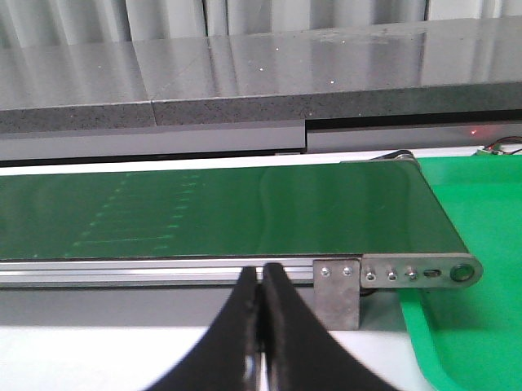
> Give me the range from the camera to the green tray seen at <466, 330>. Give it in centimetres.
30.3 cm
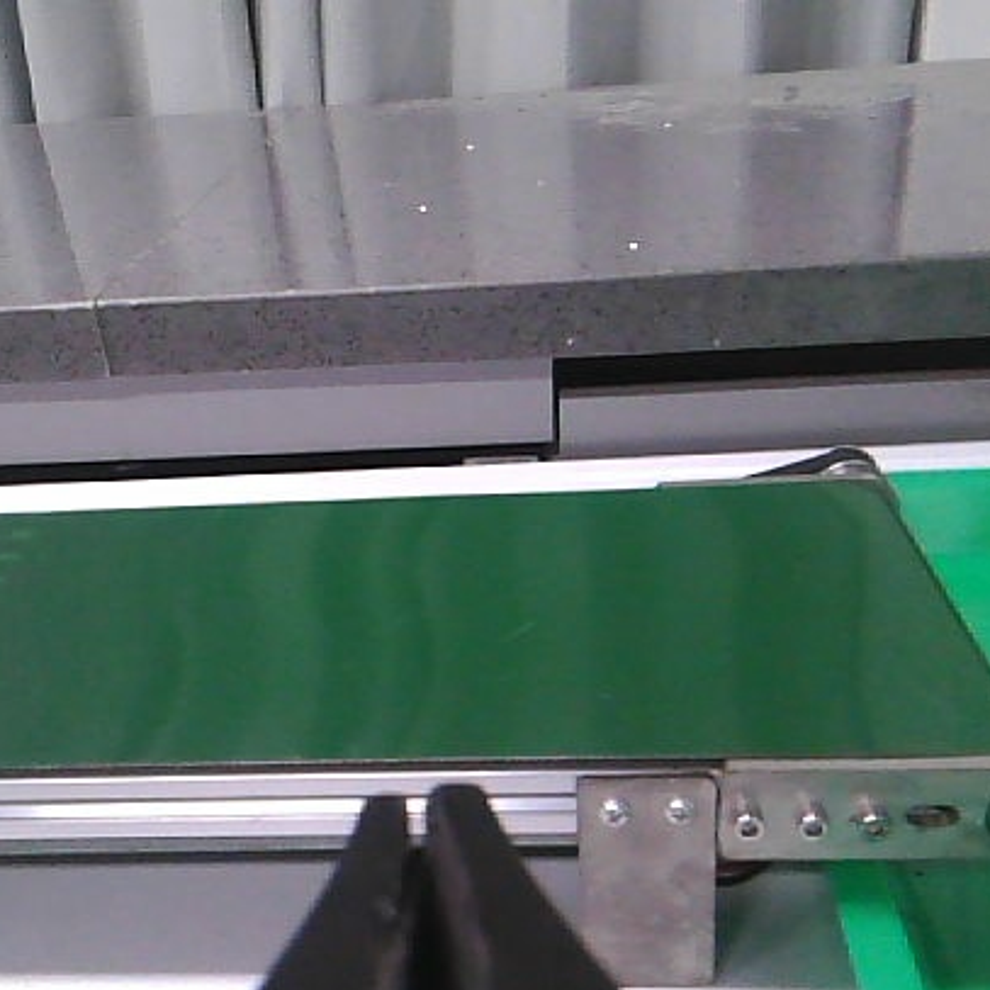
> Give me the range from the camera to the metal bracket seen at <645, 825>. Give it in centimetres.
29.2 cm
